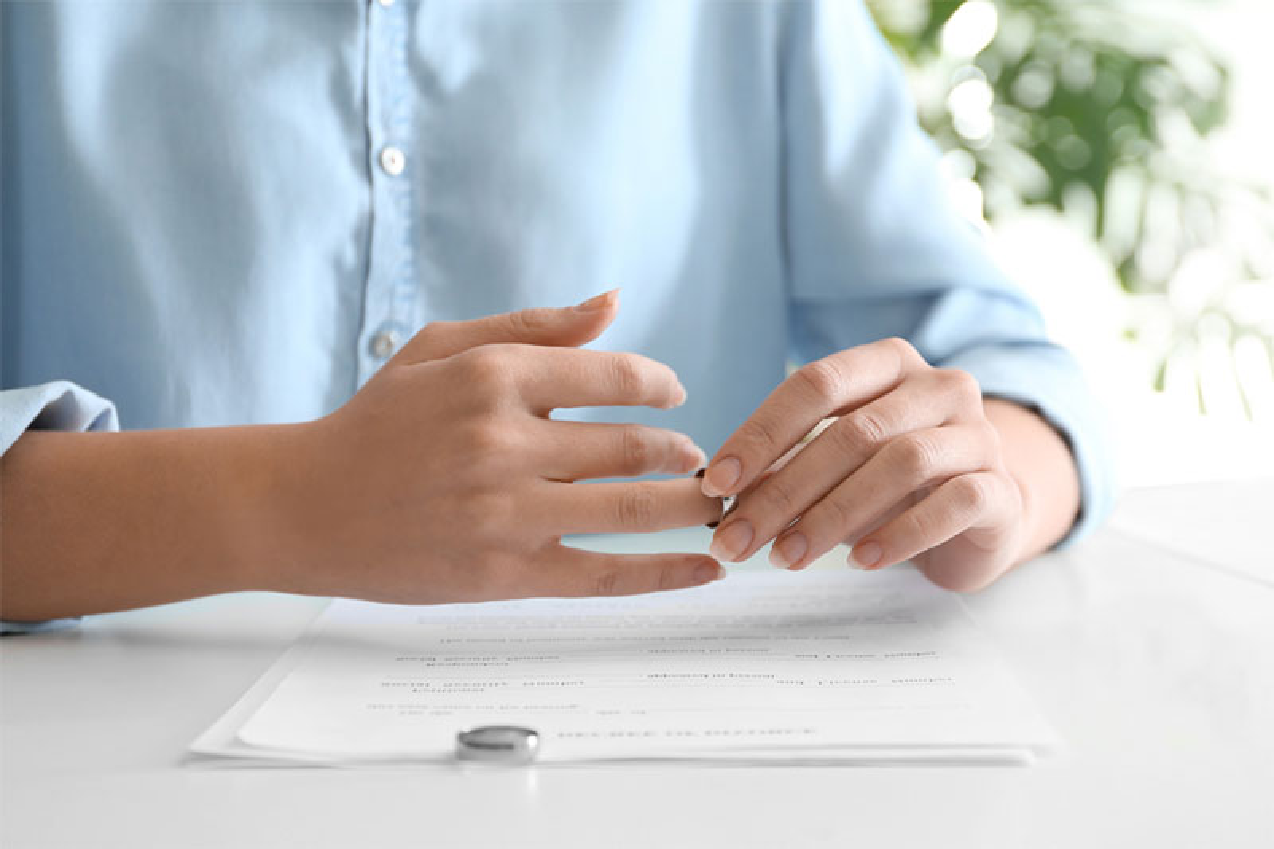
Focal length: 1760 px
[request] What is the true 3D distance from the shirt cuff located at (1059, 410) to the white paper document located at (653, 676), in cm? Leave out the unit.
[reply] 21.9
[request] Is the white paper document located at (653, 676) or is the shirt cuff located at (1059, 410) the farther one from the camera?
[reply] shirt cuff
